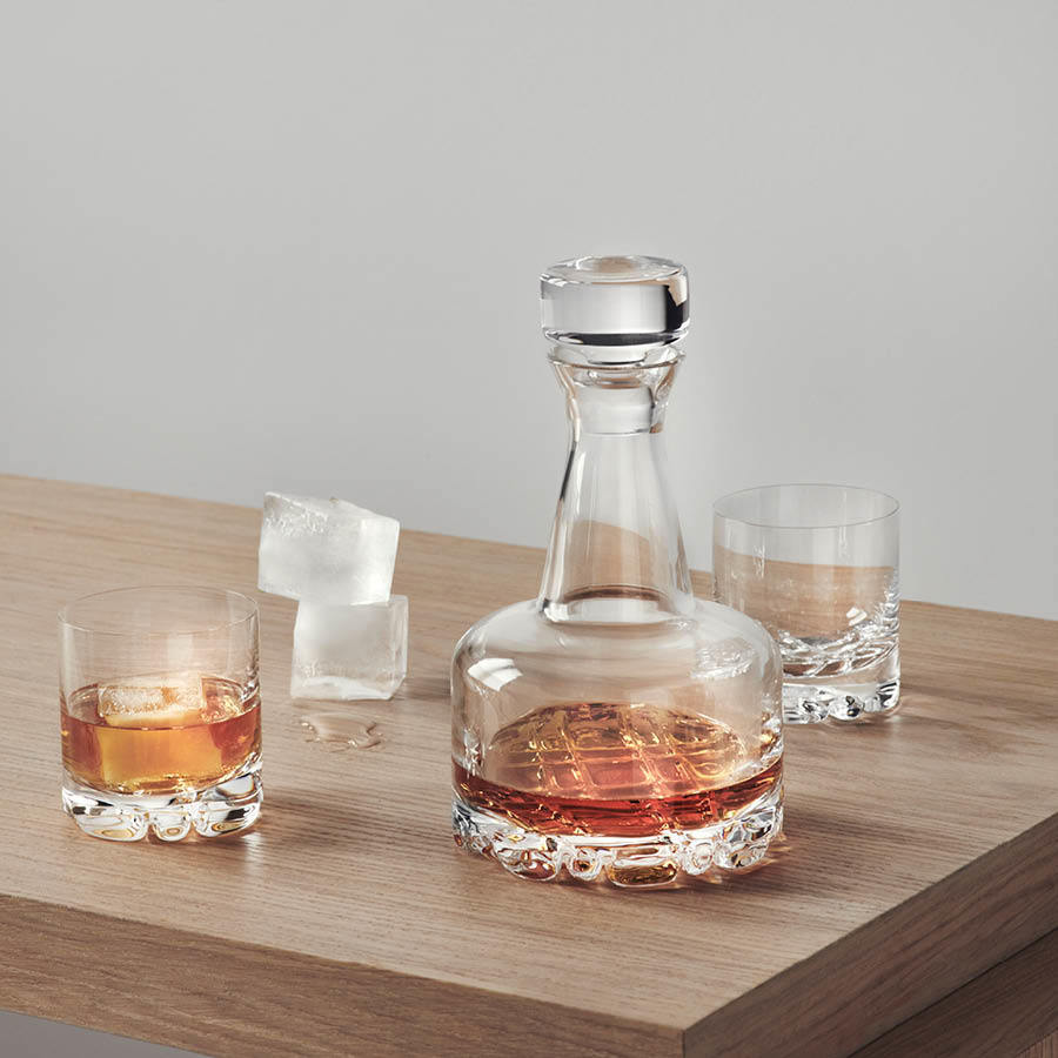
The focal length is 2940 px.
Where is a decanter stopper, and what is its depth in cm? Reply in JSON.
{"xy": [615, 302], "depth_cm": 108.4}
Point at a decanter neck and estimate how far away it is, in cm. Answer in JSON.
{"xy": [616, 495], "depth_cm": 111.3}
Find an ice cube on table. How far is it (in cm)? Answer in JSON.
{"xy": [326, 550], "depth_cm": 132.7}
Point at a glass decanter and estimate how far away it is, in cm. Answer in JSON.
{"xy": [616, 637], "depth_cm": 111.6}
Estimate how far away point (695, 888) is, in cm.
109.7
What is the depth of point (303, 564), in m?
1.33
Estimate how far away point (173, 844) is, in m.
1.15
